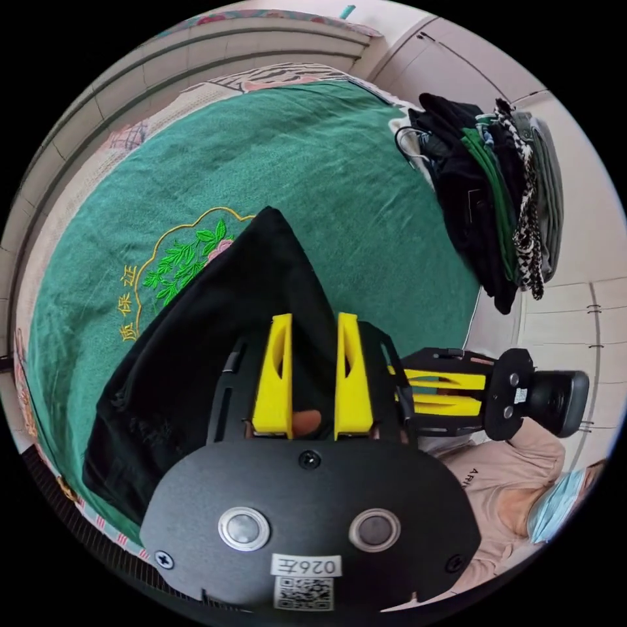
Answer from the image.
Q: Please report the distance between the lens and pixel (457, 257).
A: 0.431 metres, roughly.
Q: Compared with pixel (200, 191), is pixel (367, 158) farther from the camera?
A: yes
Q: Distance of pixel (390, 264) from the lens?
A: The depth is 0.345 metres.
Q: i need the depth for pixel (436, 211)
A: I'd say 0.415 metres.
Q: distance camera pixel (196, 217)
A: It's 0.243 metres away.
